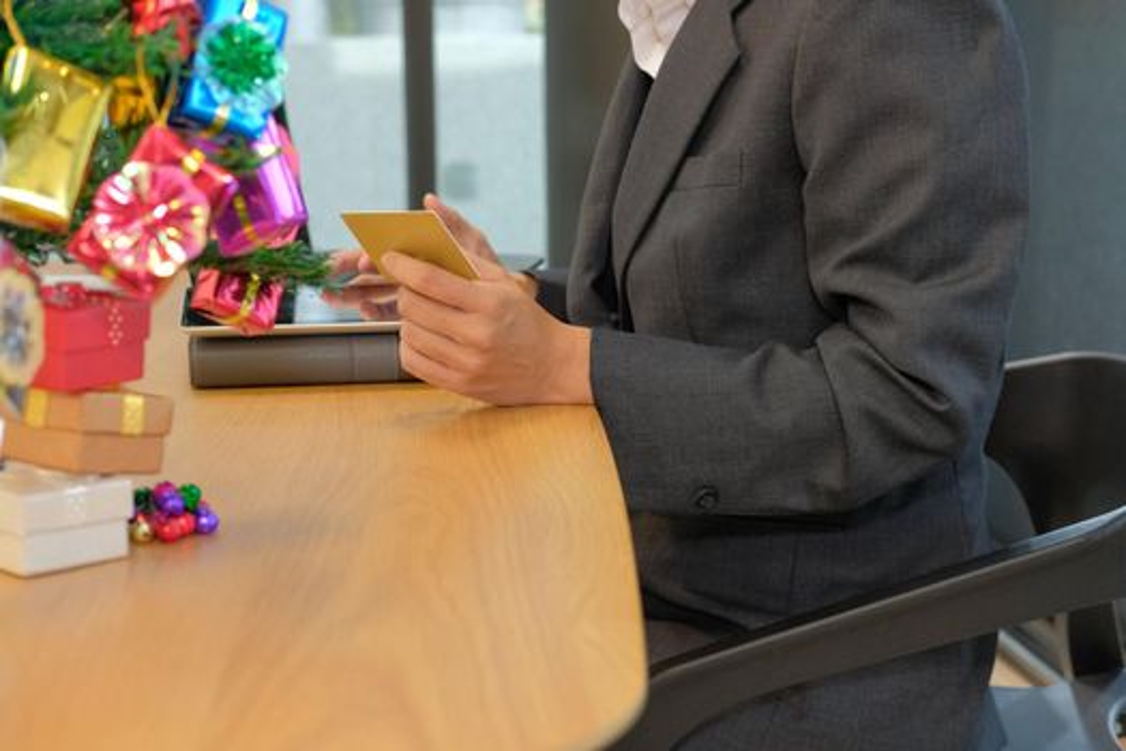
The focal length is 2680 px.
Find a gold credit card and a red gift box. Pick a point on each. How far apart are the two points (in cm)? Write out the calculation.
Gold credit card: pixel (408, 239), depth: about 167.0 cm
Red gift box: pixel (91, 340), depth: about 134.7 cm
Gap across the image: about 15.6 cm
Depth gap = 167.0 - 134.7 = 32.3 cm
Straight-line distance = sqrt(gap across the image^2 + depth gap^2) = sqrt(15.6^2 + 32.3^2) = 35.9 cm
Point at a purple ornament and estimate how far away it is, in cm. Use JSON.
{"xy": [264, 200], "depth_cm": 137.7}
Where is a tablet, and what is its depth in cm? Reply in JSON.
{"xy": [301, 318], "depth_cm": 186.9}
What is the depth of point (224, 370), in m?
1.838
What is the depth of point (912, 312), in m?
1.666
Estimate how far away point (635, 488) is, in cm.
174.4
